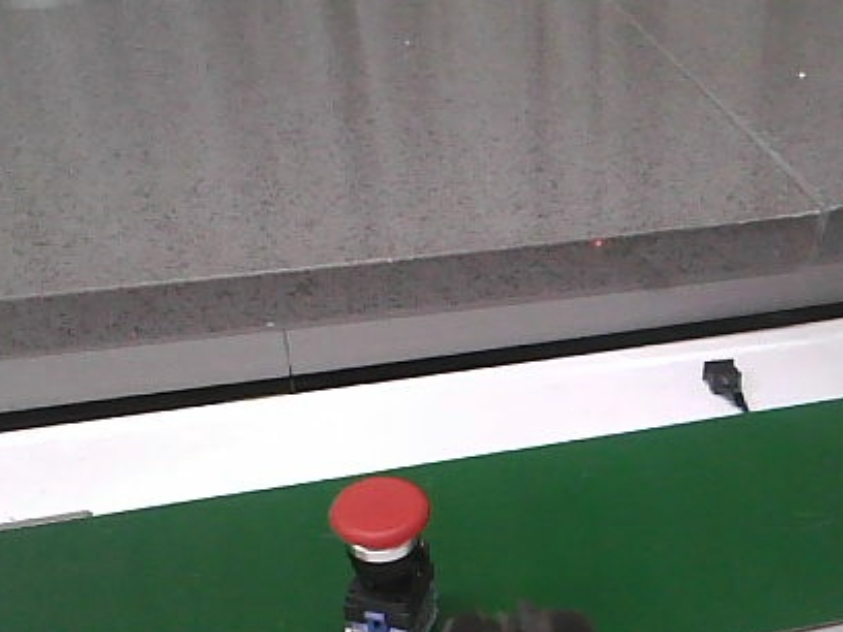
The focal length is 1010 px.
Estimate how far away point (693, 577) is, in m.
0.459
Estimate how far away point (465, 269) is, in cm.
65.4
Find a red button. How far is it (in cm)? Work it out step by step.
Location: (381, 513)
Edges: (329, 513), (428, 513)
Span in pixels = 428 - 329 = 99 px
Physical span ≈ 3.7 cm
Depth = focal length · physical span / span in pixels = 1010 · 3.7 / 99 = 37.7 cm
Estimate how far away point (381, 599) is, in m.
0.394
